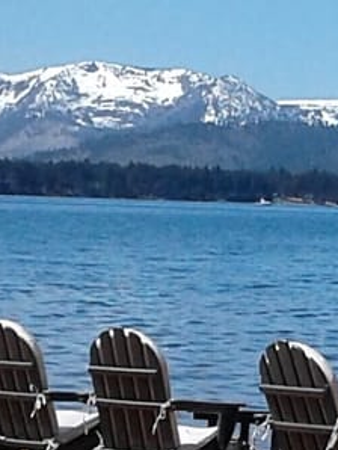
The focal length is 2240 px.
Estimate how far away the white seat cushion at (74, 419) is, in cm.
1185.4
